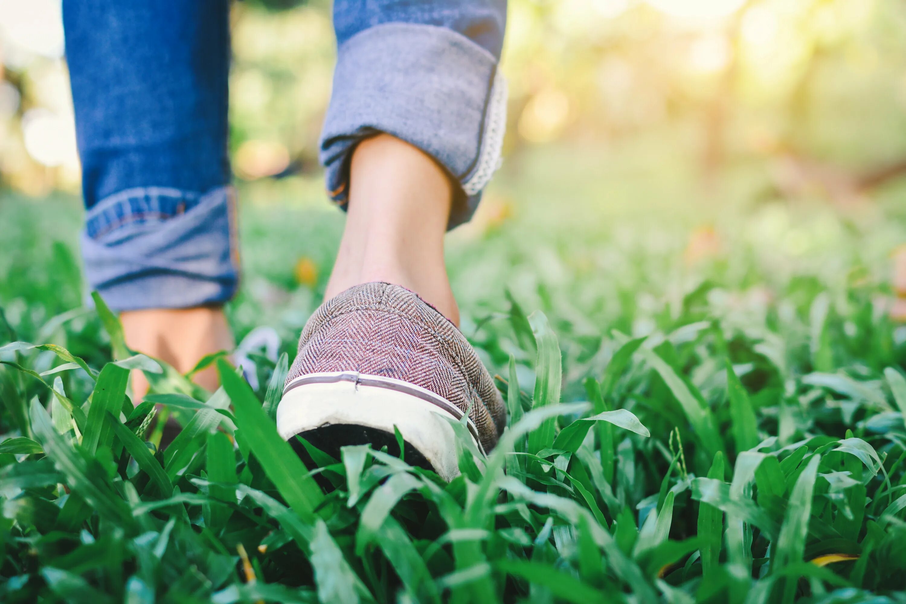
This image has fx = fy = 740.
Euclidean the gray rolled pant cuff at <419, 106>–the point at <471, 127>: 0.033 meters
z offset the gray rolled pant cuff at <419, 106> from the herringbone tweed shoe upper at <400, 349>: 0.062 meters
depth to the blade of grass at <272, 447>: 0.268 meters
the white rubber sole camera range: 0.282 meters
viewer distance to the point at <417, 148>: 0.370 meters
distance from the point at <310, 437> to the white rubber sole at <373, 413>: 0.029 meters
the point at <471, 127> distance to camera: 0.385 meters
